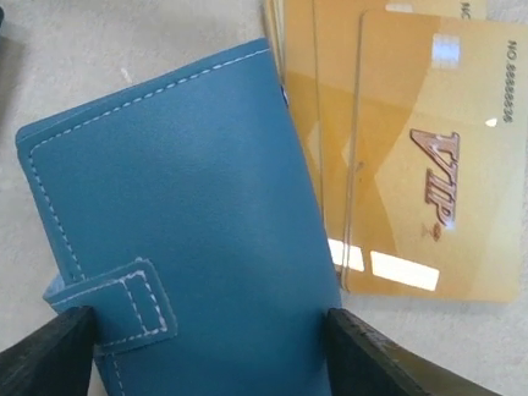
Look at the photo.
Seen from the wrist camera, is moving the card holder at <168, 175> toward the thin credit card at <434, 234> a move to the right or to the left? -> right
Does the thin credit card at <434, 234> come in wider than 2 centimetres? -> yes
